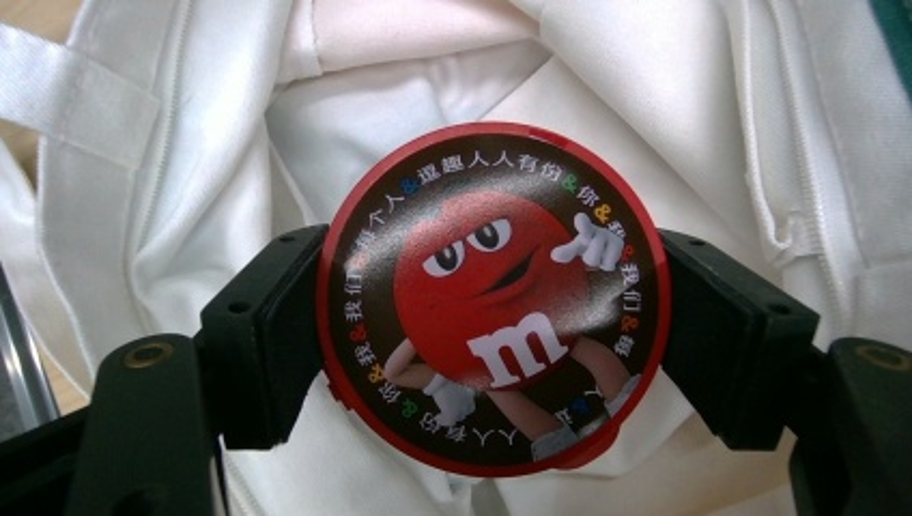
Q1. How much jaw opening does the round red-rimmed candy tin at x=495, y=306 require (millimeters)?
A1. 64 mm

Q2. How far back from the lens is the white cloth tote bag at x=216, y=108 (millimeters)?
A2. 159 mm

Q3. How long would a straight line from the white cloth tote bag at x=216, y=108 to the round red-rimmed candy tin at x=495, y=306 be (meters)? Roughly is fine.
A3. 0.13 m

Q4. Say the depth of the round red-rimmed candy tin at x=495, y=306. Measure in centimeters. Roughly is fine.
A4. 8 cm

